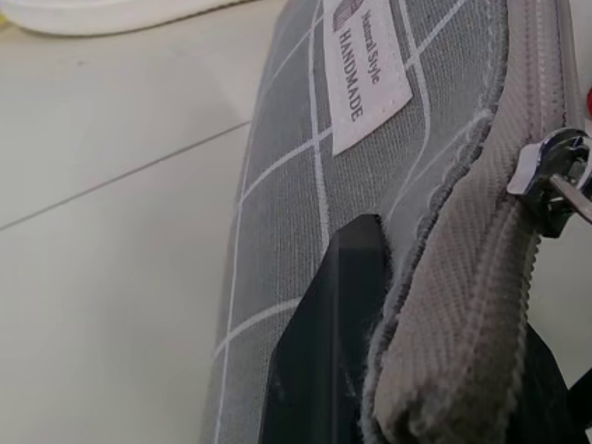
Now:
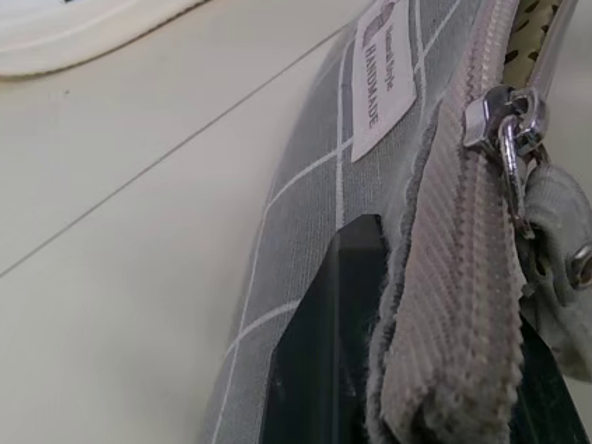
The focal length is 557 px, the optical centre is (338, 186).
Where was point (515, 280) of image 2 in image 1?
on the gripper
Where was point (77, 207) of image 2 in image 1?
[53, 191]
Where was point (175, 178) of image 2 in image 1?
[154, 188]
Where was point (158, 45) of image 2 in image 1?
[181, 37]
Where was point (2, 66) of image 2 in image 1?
[25, 19]
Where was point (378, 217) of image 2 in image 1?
on the gripper
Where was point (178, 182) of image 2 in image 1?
[155, 193]
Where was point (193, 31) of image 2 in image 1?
[218, 32]
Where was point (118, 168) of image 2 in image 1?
[104, 160]
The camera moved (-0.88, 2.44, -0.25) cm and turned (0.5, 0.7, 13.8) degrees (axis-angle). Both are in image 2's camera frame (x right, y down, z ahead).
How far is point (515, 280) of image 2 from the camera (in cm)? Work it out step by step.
Match in image 1: it moves with the camera, so can't triangulate
Depth by eye ≈ 6.1 cm
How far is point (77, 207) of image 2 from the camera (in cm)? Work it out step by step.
Match in image 1: (53, 191)
Lens distortion: small
Corrected for the turn = (53, 191) rotated by (-0.5, -0.7, -13.8) degrees = (54, 265)
Disparity in y = 265 - 207 = 58 px
Pixels from centre = 265 - 186 = 79 px
Depth = (focal length * move down - pixels from centre * move ahead) / disparity = (557 * 2.44 - 79 * (-0.25)) / 58 = (1359.08 - (-19.75)) / 58 = 1378.83 / 58 = 23.8 cm
